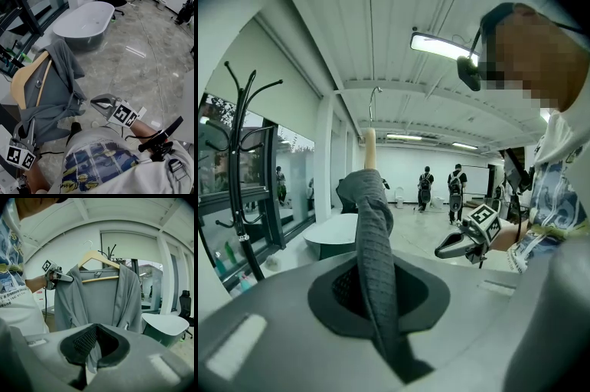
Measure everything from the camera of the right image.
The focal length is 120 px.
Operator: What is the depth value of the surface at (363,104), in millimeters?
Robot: 2180 mm
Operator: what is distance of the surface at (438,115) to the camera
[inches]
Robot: 105.4 in
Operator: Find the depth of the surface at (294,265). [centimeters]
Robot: 74.3 cm
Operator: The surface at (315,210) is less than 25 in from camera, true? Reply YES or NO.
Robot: NO
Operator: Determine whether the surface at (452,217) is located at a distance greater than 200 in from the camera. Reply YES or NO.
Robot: NO
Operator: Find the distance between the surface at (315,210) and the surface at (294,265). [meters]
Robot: 0.971 m
